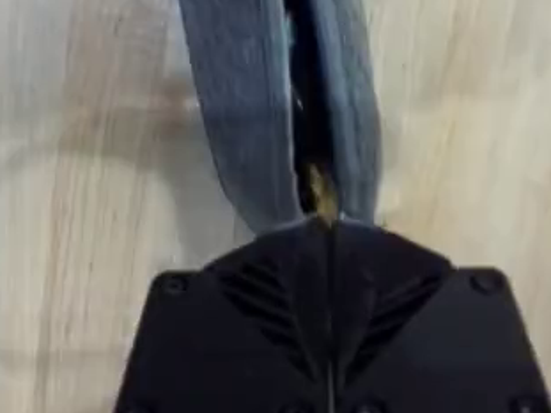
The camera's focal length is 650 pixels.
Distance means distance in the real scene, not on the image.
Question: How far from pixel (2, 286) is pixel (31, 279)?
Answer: 14 millimeters

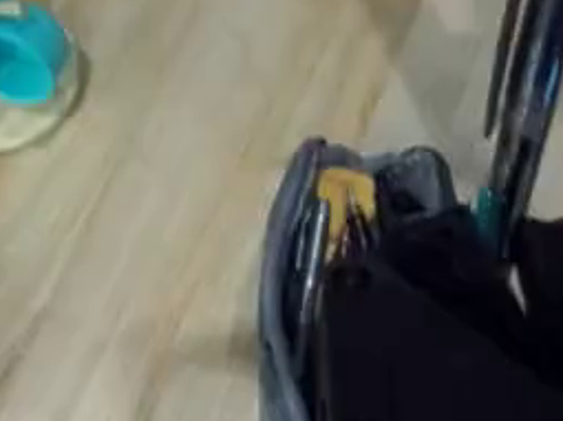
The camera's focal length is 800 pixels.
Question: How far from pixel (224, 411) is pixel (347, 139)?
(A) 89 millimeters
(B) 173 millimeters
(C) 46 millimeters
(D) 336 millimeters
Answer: B

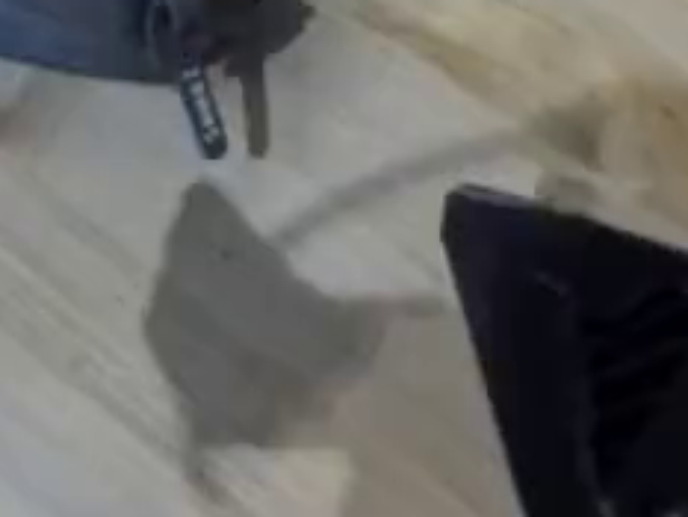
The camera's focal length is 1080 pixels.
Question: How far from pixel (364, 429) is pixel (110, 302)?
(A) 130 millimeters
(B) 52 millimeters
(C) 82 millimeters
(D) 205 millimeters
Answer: C

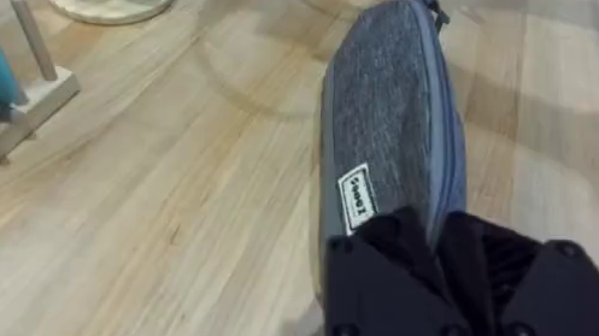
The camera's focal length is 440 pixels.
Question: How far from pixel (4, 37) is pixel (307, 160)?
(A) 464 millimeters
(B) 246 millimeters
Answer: B

